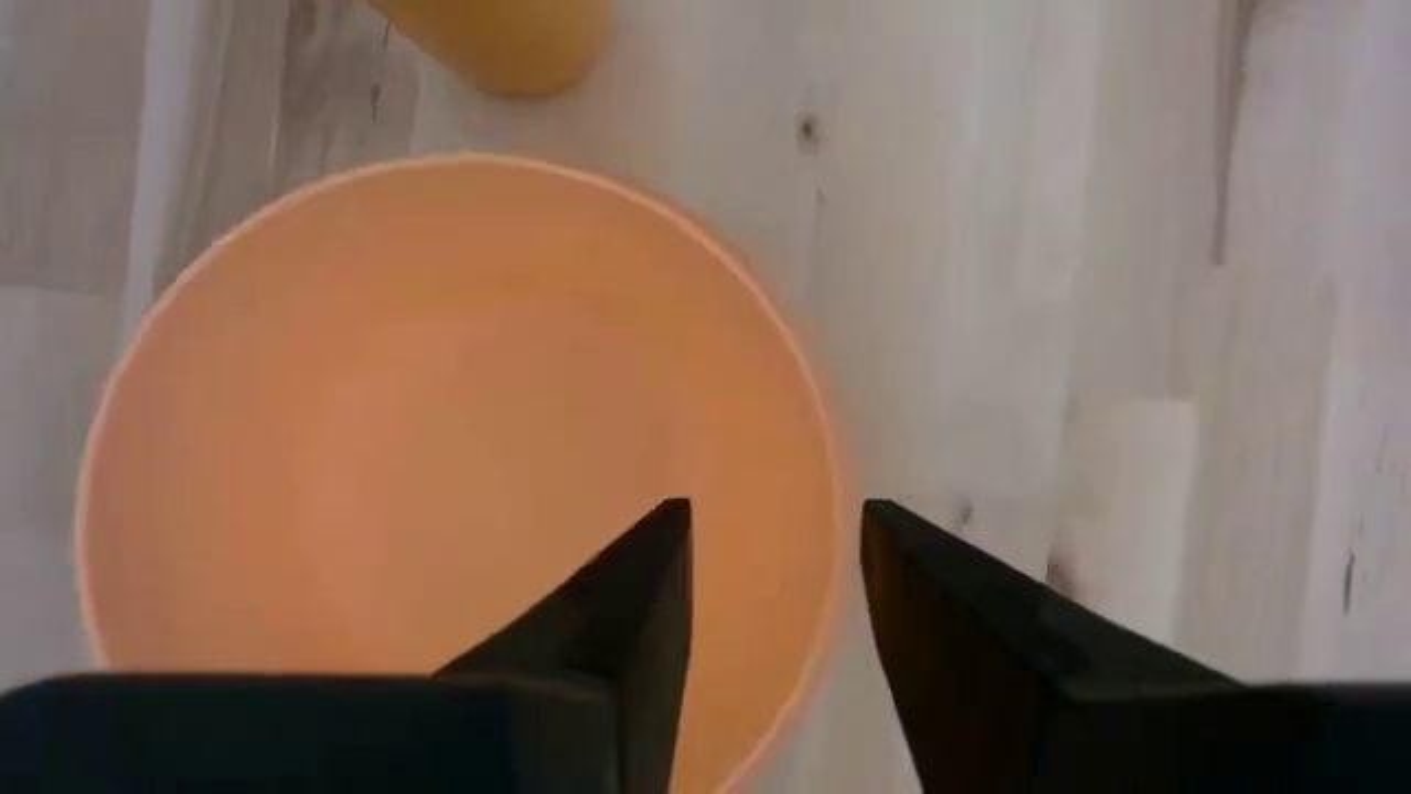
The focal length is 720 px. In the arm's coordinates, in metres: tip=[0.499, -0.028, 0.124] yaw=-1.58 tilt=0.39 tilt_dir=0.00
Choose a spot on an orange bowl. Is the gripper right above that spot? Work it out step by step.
Orange bowl: pixel (468, 356)
Going straight down, the gripper lands at: (751, 480)
Offset right in the picture ≈ -0.086 m
Offset up in the picture ≈ 0.036 m
Picture right, in the arm's axes = (cos(yaw), sin(yaw)) = (cos(-1.58), sin(-1.58)) = (-0.009, -1.000)
Picture up, in the arm's axes = (-sin(yaw), cos(yaw)) = (1.000, -0.009)
Move = offset right × picture right + offset up × picture up = -0.086 × (-0.009, -1.000) + 0.036 × (1.000, -0.009) = (0.037, 0.086) m
Goal = tip + move = (0.499, -0.028) + (0.037, 0.086) = (0.536, 0.058) m
Length of the move = √(0.037² + 0.086²) = 0.094 m
Lined up (within 0.02 m)? 0.094 ≥ 0.02, so no
